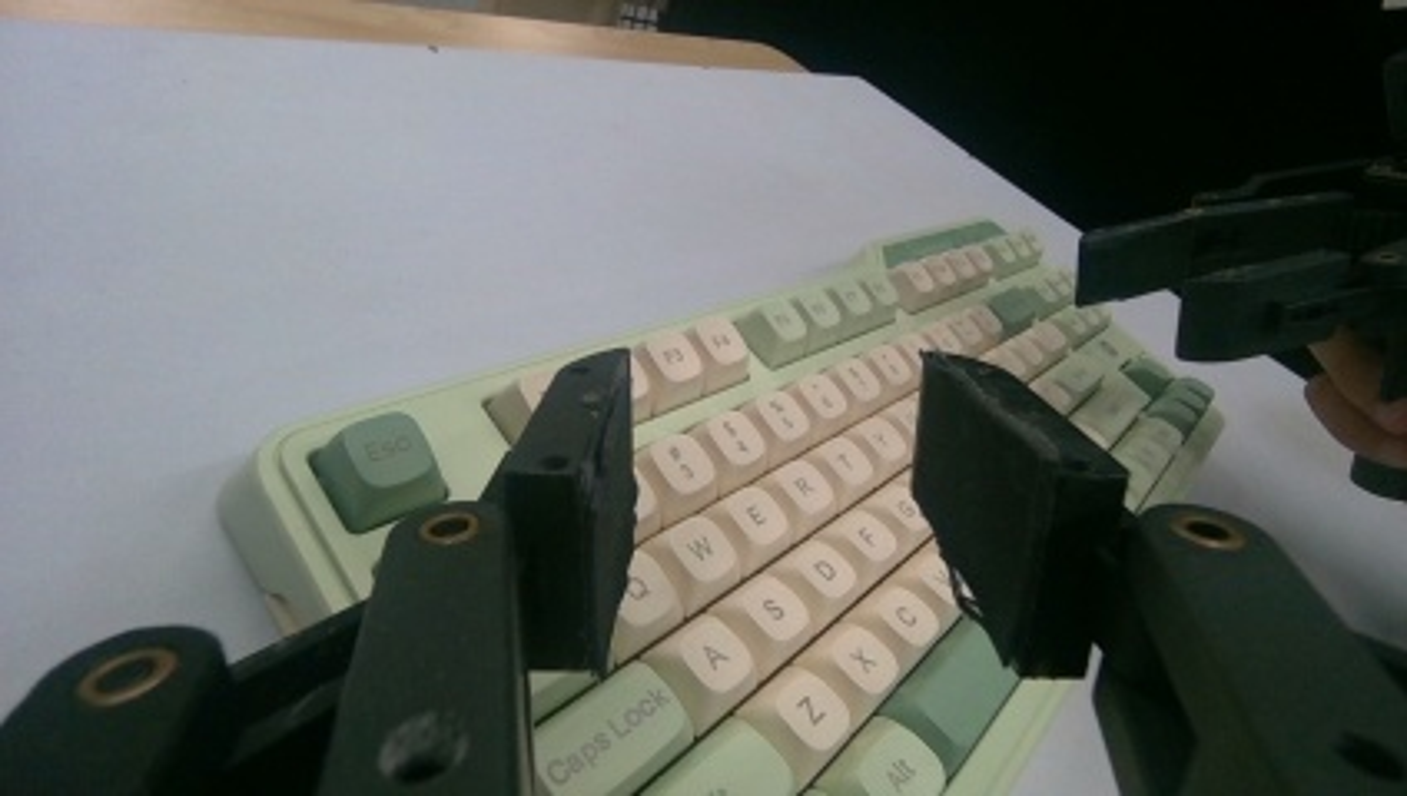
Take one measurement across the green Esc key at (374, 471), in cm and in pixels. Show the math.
Physical span ≈ 2.0 cm
Opposite edges: (326, 492), (430, 448)
Span in the image = √((430 - 326)² + (492 - 448)²) = 113 px
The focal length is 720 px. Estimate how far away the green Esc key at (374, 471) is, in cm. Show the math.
Distance from the camera = focal length · physical span / span in the image = 720 · 2.0 / 113 = 12.7 cm
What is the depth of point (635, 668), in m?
0.13
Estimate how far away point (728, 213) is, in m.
0.34
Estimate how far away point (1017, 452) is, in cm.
8.3
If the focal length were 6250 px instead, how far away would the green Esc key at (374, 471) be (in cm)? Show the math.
Distance from the camera = focal length · physical span / span in the image = 6250 · 2.0 / 113 = 110.6 cm
